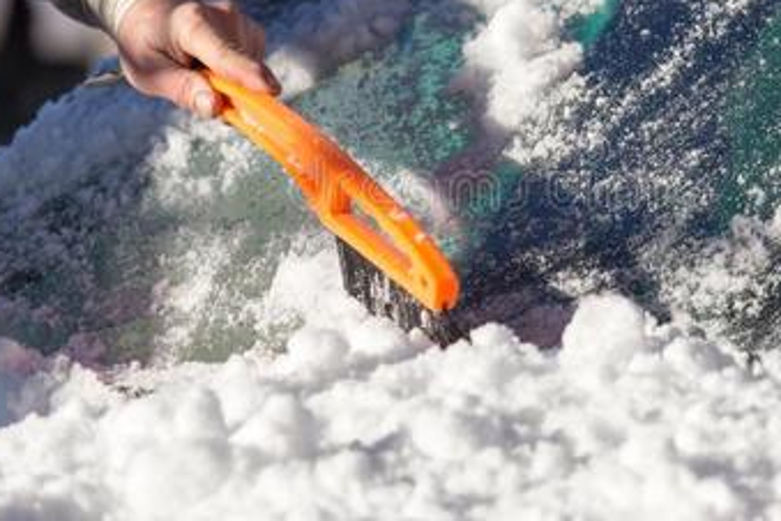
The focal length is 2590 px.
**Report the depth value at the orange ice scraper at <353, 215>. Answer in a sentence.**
Relative to the camera, the orange ice scraper at <353, 215> sits at a depth of 1590 millimetres.

